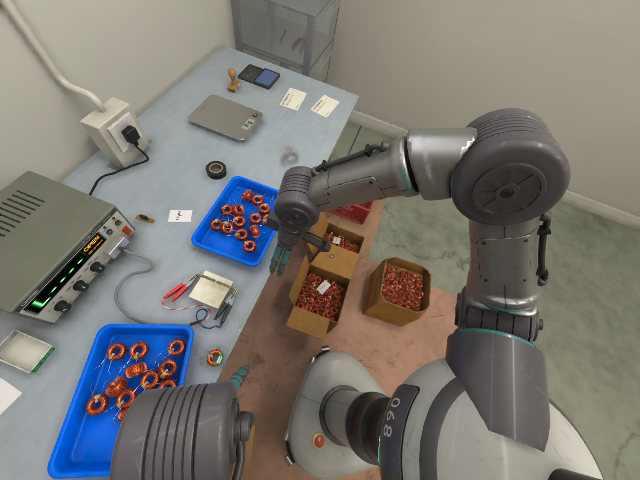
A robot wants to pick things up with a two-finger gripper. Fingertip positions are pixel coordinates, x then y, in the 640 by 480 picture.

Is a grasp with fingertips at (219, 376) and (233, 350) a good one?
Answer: No

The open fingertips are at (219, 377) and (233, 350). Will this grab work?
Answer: No

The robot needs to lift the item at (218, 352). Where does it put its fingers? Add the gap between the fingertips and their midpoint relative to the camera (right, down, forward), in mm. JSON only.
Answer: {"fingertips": [[208, 371], [223, 345]], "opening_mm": 59, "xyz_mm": [-236, 270, 610]}

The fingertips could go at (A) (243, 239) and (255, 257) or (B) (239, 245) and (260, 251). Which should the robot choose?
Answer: B

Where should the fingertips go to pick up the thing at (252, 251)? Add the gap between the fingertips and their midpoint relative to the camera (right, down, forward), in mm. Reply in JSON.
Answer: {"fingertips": [[238, 250], [260, 246]], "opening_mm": 60, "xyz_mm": [-198, 24, 751]}

